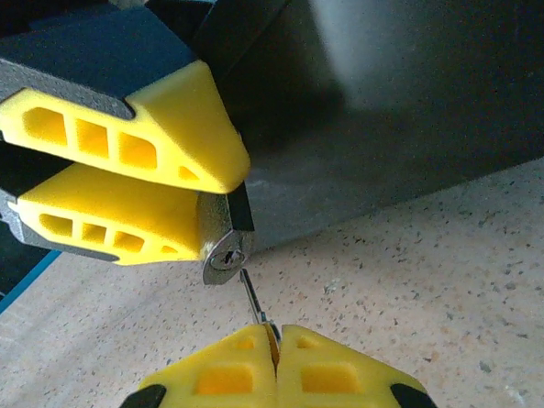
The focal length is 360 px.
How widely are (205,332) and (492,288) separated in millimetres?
163

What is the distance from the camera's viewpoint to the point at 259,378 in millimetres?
65

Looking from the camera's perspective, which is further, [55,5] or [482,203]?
[482,203]

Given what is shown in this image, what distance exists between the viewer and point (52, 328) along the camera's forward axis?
360 millimetres

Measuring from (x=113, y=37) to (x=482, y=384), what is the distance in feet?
0.543

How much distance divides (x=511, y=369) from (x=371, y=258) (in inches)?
3.20

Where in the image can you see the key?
[252, 295]

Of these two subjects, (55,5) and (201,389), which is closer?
(201,389)

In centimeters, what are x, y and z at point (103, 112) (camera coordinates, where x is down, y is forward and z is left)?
(-2.3, 9.0, 4.2)

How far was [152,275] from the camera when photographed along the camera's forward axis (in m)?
0.316

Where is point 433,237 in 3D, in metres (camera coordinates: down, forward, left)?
(0.017, 0.180, -0.081)

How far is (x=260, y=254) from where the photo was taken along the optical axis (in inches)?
9.82

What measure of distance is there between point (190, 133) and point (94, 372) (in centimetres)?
24.6

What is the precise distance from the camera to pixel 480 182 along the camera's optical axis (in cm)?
18.6

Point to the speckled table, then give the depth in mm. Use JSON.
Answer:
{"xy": [417, 283], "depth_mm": 166}

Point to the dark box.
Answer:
(389, 108)

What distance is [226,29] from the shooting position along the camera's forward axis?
105 millimetres

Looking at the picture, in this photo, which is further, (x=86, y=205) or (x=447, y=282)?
(x=447, y=282)

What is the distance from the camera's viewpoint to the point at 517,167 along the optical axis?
180 mm

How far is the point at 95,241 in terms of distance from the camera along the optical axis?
0.124 m

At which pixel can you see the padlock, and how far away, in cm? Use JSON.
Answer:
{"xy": [223, 255], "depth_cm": 11.2}
